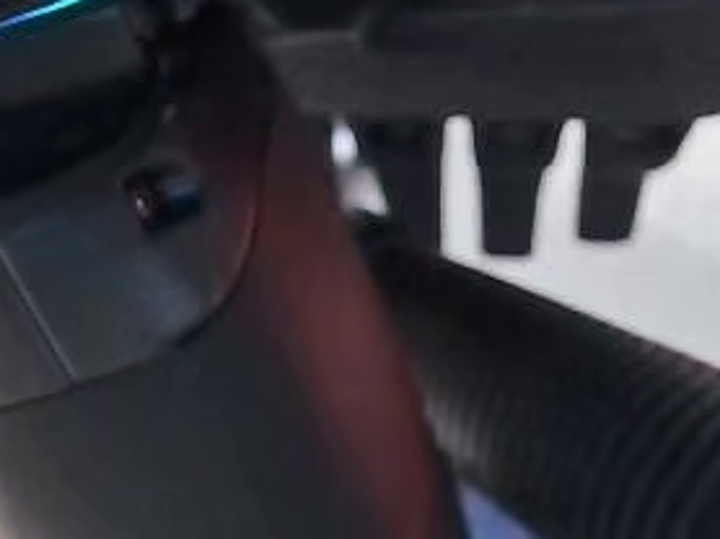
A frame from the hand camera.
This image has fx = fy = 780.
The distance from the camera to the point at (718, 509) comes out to 6.6 cm.
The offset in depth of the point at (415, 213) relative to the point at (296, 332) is 5.8 cm.
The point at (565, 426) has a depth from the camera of 7.9 cm.
